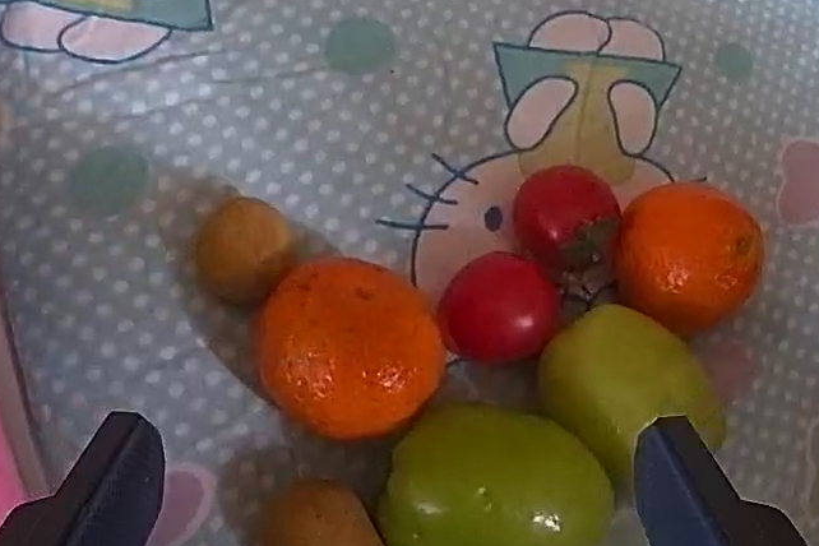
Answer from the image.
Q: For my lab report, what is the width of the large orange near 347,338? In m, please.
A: 0.041 meters
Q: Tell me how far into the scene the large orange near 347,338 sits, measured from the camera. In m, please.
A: 0.162 meters
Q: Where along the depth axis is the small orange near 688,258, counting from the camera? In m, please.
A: 0.193 meters
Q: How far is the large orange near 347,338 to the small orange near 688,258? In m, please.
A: 0.091 meters
